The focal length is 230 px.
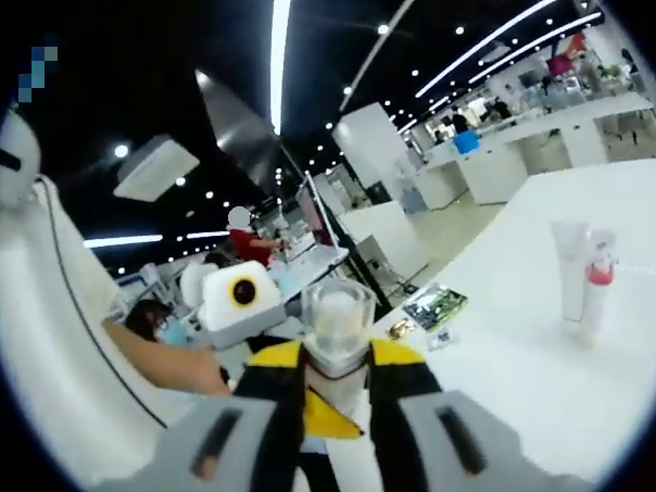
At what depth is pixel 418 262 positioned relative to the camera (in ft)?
6.971

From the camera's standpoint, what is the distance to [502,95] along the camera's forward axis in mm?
3388

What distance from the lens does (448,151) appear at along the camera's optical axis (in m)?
2.761

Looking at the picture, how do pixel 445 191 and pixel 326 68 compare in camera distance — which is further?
pixel 445 191

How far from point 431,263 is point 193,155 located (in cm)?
304.5

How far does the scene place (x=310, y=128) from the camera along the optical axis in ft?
14.156

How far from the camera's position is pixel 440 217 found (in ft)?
10.274

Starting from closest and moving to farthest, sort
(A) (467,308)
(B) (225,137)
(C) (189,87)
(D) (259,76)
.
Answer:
(A) (467,308)
(B) (225,137)
(C) (189,87)
(D) (259,76)

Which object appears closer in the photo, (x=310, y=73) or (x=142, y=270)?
(x=310, y=73)

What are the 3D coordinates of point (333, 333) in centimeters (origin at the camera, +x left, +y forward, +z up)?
(-0.2, 9.5, -3.9)

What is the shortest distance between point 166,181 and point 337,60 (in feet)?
9.404

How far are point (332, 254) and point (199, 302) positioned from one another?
521mm

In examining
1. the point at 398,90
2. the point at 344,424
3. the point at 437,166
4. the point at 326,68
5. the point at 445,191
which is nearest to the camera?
the point at 344,424

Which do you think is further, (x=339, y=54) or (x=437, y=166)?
(x=437, y=166)

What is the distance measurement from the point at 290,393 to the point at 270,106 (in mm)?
3140

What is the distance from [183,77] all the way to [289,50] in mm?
1236

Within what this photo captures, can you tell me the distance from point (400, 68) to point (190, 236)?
5.976 m

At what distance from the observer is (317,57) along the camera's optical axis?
2183 millimetres

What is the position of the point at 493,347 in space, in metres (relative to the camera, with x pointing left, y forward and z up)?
(-0.273, 0.276, -0.171)

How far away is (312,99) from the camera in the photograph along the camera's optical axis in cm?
324.4

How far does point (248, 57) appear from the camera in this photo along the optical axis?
1.631 m

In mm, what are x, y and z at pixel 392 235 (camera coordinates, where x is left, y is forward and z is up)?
(-596, 2046, 100)

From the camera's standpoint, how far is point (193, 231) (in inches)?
194.52
